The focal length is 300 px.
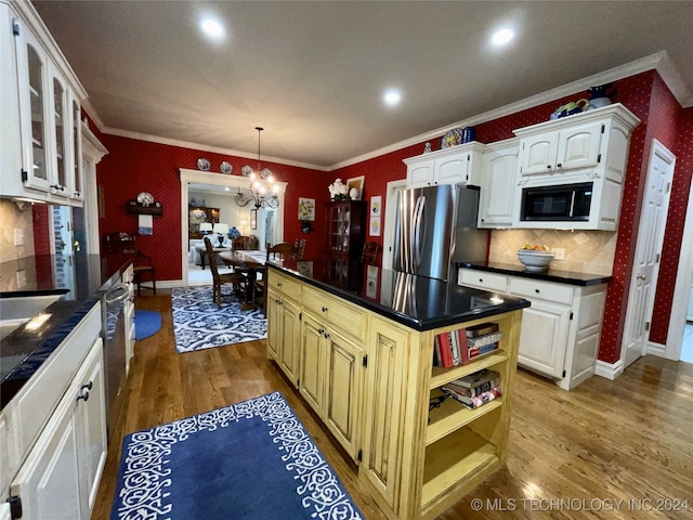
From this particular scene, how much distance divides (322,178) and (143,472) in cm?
619

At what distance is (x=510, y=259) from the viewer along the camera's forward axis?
3400mm

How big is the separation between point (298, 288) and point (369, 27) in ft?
6.41

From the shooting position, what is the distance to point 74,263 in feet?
6.73

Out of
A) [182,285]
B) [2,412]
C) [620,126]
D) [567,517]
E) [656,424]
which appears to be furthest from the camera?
[182,285]

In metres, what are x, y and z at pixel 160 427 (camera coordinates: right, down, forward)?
(-1.13, 1.02, 1.81)

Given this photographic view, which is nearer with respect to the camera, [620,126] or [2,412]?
[2,412]

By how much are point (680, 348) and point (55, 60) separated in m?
5.80

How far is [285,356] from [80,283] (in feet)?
4.40

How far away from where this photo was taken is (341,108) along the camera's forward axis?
359 cm

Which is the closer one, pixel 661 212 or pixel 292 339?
pixel 292 339

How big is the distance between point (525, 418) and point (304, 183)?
230 inches

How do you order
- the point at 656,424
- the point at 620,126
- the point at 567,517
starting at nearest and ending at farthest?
the point at 567,517 < the point at 656,424 < the point at 620,126

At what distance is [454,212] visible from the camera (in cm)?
332

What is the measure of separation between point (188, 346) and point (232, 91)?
272 centimetres

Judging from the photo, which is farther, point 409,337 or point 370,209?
point 370,209

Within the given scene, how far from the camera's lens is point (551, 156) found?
2.64 meters

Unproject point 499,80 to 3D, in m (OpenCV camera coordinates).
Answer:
(1.46, -1.71, 2.84)

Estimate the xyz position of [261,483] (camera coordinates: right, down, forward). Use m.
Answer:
(-0.41, 1.08, 1.44)

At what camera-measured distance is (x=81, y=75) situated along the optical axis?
298 cm

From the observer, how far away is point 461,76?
110 inches

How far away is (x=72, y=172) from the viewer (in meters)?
2.18

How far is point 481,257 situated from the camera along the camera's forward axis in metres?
3.62
